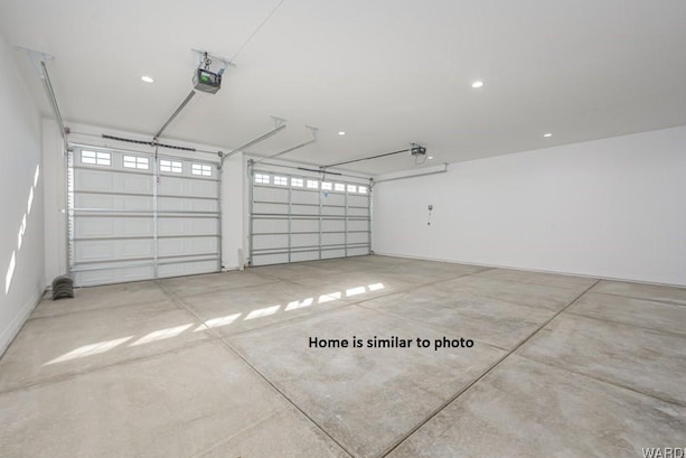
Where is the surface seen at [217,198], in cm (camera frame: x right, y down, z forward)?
(-309, -74, 712)

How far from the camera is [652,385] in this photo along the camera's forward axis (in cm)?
216

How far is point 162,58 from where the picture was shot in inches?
130

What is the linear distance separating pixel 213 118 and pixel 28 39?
2.38 metres

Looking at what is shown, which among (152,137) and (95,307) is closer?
(95,307)

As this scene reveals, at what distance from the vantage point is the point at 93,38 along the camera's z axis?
9.67 ft

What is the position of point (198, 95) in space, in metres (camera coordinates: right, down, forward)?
(-2.15, -1.98, 4.29)

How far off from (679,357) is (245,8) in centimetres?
504

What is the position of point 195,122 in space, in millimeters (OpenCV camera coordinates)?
(-2776, -2000, 5429)

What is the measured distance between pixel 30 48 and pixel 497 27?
483 cm

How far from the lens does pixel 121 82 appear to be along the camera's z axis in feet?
12.7

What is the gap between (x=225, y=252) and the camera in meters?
7.28

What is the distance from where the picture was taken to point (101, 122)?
17.8 ft

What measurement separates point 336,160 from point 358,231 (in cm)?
320

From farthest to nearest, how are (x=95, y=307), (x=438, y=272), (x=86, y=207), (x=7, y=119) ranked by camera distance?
(x=438, y=272)
(x=86, y=207)
(x=95, y=307)
(x=7, y=119)

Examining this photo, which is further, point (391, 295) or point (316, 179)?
point (316, 179)

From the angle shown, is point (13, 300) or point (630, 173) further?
point (630, 173)

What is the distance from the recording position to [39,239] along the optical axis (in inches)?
184

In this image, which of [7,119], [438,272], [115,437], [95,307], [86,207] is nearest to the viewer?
[115,437]

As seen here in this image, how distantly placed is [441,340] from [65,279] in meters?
5.79

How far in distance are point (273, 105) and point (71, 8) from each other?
7.93 feet

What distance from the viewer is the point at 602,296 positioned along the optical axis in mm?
4799

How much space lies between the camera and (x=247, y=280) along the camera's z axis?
6151 mm
